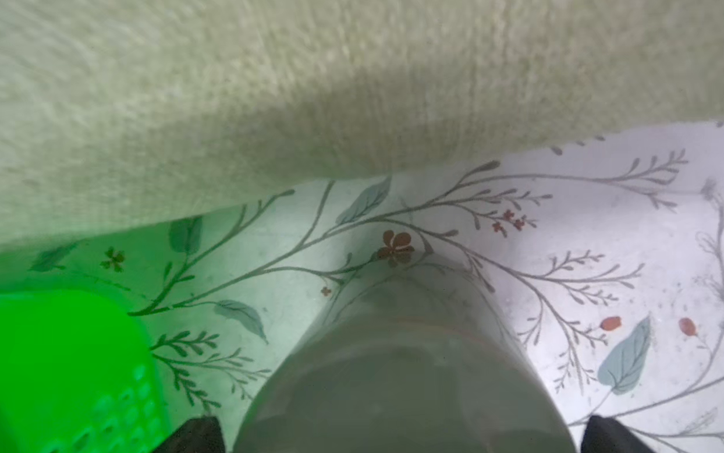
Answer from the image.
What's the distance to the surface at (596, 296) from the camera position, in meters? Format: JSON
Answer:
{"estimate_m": 0.155}
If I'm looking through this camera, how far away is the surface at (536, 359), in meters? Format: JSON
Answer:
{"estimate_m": 0.163}
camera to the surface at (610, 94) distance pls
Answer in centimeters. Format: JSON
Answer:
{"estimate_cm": 7.2}
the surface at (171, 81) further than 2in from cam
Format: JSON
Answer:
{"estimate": true}
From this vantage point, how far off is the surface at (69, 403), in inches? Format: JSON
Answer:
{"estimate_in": 4.8}
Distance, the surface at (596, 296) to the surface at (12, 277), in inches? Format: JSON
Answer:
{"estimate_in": 10.2}
